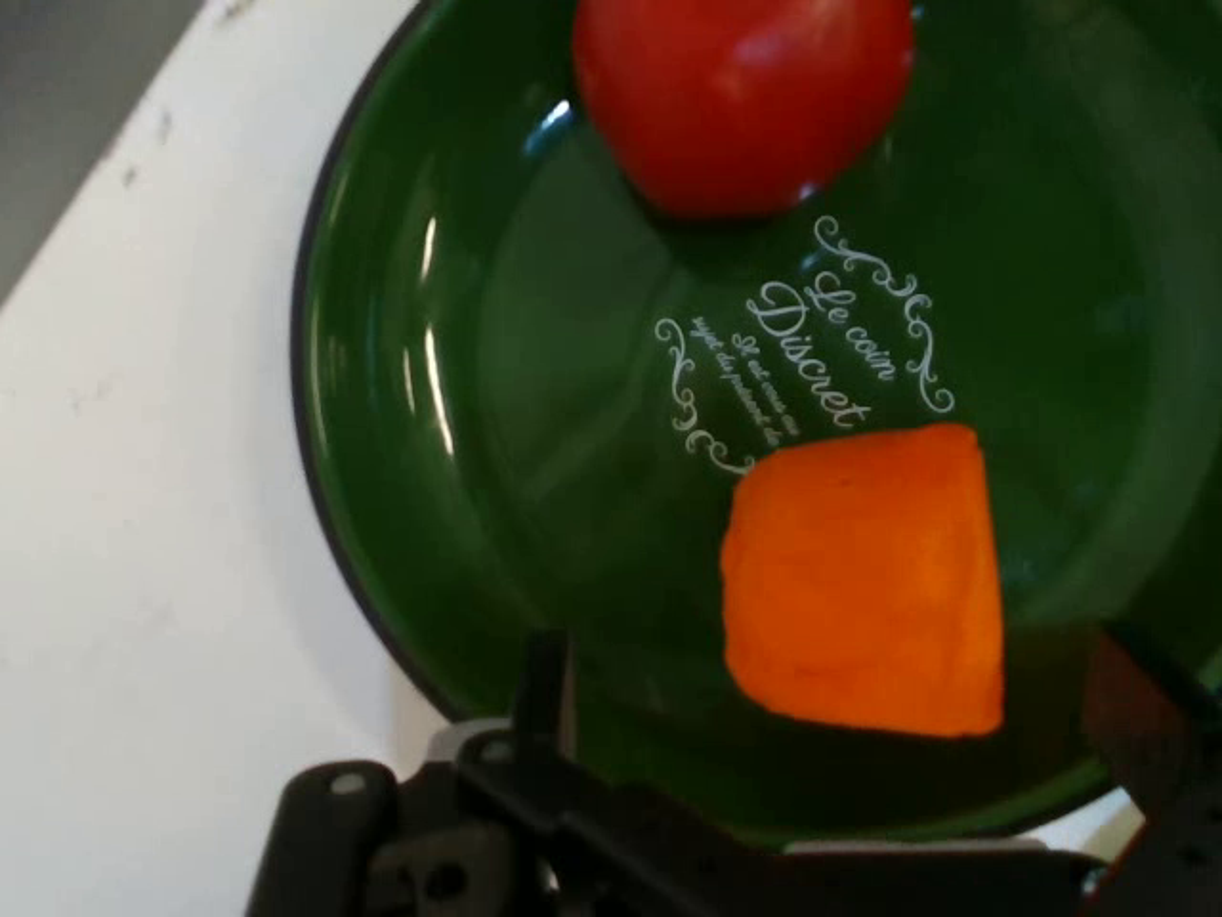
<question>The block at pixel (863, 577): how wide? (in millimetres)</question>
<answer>50</answer>
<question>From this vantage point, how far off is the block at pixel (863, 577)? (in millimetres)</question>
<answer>209</answer>
